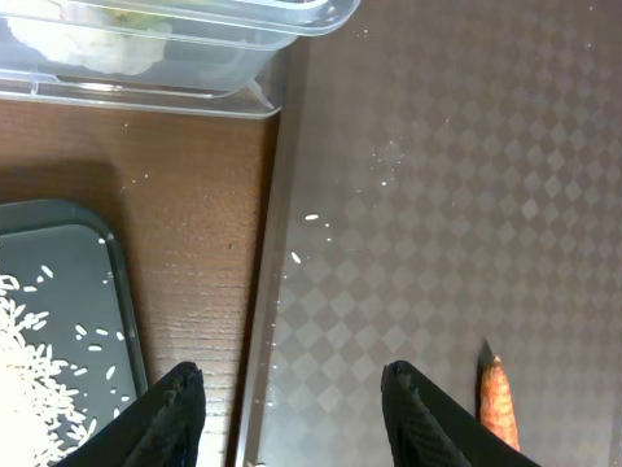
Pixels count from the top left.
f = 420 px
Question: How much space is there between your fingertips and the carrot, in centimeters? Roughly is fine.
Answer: Approx. 21 cm.

